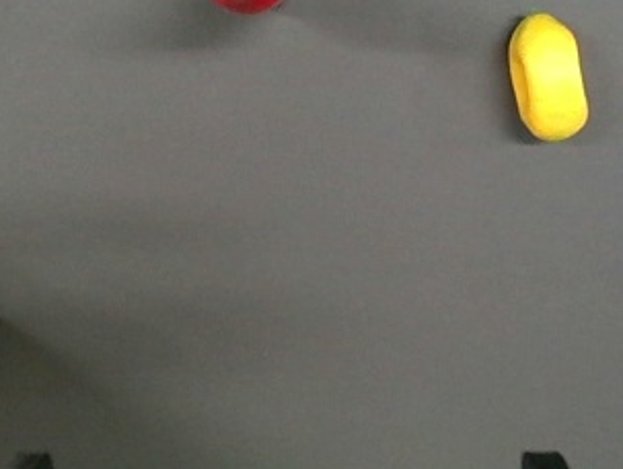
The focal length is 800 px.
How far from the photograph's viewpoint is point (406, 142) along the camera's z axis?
0.56 m

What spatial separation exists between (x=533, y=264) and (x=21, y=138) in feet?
1.26

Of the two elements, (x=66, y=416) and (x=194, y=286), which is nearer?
(x=194, y=286)

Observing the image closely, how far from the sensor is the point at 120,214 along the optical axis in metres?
0.58

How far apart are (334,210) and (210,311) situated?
0.12 meters

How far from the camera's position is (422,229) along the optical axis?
22.83 inches

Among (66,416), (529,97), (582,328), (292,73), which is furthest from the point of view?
(66,416)

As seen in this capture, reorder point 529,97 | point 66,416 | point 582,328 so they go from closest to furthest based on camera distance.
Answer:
1. point 529,97
2. point 582,328
3. point 66,416

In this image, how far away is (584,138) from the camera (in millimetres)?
554

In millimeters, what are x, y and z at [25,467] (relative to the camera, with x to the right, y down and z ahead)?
(-48, 39, 134)

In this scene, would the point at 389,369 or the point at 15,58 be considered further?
the point at 389,369

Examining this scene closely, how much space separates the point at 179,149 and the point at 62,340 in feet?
0.60

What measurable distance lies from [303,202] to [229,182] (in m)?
0.06

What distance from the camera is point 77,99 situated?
0.56 metres

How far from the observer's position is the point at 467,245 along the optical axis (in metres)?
0.58

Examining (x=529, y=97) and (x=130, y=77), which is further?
(x=130, y=77)

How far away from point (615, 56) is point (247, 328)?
33.1 cm

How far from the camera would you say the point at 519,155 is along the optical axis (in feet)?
1.83

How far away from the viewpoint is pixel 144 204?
1.910ft

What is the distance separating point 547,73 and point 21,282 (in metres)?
0.41

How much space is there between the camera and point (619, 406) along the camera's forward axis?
622mm

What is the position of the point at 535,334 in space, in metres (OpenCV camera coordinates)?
(0.171, 0.075, 0.604)

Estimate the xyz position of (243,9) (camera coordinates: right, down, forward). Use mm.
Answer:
(-35, -115, 401)
